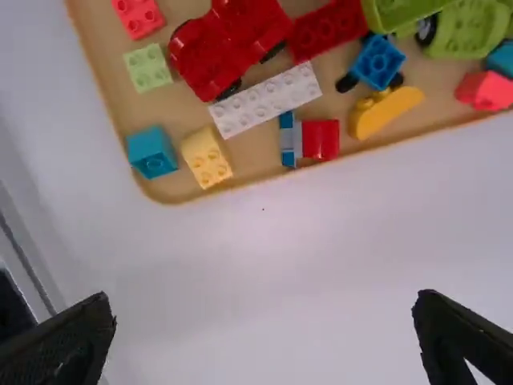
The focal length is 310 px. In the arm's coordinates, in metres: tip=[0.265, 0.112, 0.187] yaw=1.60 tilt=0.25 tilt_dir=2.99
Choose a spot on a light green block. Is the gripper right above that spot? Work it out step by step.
Light green block: pixel (147, 64)
Where the gripper would land: (254, 183)
Gap right in the picture ≈ -0.090 m
Gap up in the picture ≈ 0.108 m
Picture right, in the arm's axes = (cos(yaw), sin(yaw)) = (cos(1.60), sin(1.60)) = (-0.029, 1.000)
Picture up, in the arm's axes = (-sin(yaw), cos(yaw)) = (-1.000, -0.029)
Move = gap right × picture right + gap up × picture up = -0.090 × (-0.029, 1.000) + 0.108 × (-1.000, -0.029) = (-0.105, -0.093) m
Goal = tip + move = (0.265, 0.112) + (-0.105, -0.093) = (0.160, 0.019) m
Distance to move = √((-0.105)² + (-0.093)²) = 0.140 m
Lined up (within 0.02 m)? 0.140 ≥ 0.02, so no
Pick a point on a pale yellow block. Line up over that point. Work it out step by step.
Pale yellow block: pixel (202, 151)
Where the gripper would land: (254, 183)
Gap right in the picture ≈ -0.047 m
Gap up in the picture ≈ 0.033 m
Picture right, in the arm's axes = (cos(yaw), sin(yaw)) = (cos(1.60), sin(1.60)) = (-0.029, 1.000)
Picture up, in the arm's axes = (-sin(yaw), cos(yaw)) = (-1.000, -0.029)
Move = gap right × picture right + gap up × picture up = -0.047 × (-0.029, 1.000) + 0.033 × (-1.000, -0.029) = (-0.032, -0.048) m
Goal = tip + move = (0.265, 0.112) + (-0.032, -0.048) = (0.233, 0.064) m
Distance to move = √((-0.032)² + (-0.048)²) = 0.058 m
Lined up before the move (within 0.02 m)? 0.058 ≥ 0.02, so no
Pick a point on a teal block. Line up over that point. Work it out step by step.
Teal block: pixel (152, 156)
Where the gripper would land: (254, 183)
Gap right in the picture ≈ -0.091 m
Gap up in the picture ≈ 0.030 m
Picture right, in the arm's axes = (cos(yaw), sin(yaw)) = (cos(1.60), sin(1.60)) = (-0.029, 1.000)
Picture up, in the arm's axes = (-sin(yaw), cos(yaw)) = (-1.000, -0.029)
Move = gap right × picture right + gap up × picture up = -0.091 × (-0.029, 1.000) + 0.030 × (-1.000, -0.029) = (-0.027, -0.092) m
Goal = tip + move = (0.265, 0.112) + (-0.027, -0.092) = (0.238, 0.020) m
Distance to move = √((-0.027)² + (-0.092)²) = 0.096 m
Lined up before the move (within 0.02 m)? 0.096 ≥ 0.02, so no
